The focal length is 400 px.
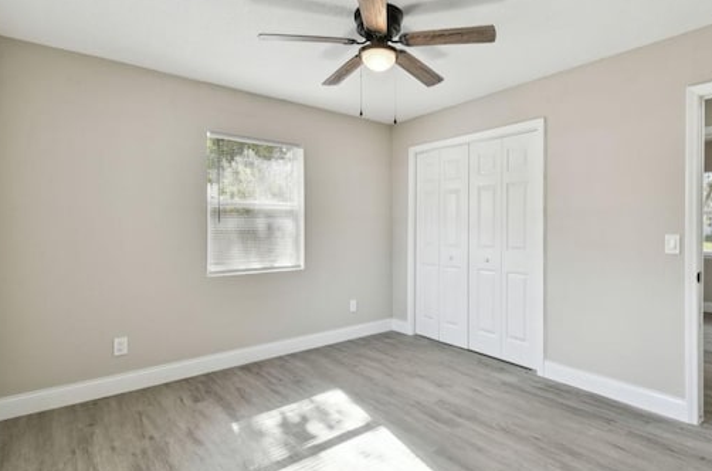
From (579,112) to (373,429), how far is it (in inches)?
111

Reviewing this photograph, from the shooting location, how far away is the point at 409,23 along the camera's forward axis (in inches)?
98.0

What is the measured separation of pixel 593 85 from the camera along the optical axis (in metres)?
2.96

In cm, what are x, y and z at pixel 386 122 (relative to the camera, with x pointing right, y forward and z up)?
(39, 485, 138)

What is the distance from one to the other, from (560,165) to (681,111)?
0.89m

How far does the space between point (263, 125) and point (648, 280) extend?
11.5 ft

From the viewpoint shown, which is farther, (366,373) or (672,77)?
(366,373)

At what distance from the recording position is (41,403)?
301 cm

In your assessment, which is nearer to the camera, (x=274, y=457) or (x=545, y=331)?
(x=274, y=457)

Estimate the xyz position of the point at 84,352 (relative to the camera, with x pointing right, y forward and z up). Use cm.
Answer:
(-196, 317, -85)

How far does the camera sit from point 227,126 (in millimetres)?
3773

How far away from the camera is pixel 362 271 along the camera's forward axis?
4.73 metres

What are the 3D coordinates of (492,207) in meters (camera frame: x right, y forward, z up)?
(1.35, 3.81, 0.27)

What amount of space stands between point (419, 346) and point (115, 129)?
336 centimetres

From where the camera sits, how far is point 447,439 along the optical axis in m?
2.43

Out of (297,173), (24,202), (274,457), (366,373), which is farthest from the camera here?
(297,173)

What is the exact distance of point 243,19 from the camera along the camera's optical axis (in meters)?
2.54

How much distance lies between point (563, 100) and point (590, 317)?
1.77m

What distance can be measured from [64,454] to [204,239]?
1728 mm

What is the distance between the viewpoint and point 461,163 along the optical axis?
4.12 metres

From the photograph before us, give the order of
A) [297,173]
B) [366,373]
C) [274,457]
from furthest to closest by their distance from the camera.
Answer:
[297,173] → [366,373] → [274,457]

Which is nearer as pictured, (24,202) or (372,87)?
(24,202)

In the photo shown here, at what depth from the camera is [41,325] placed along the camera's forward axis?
303 centimetres
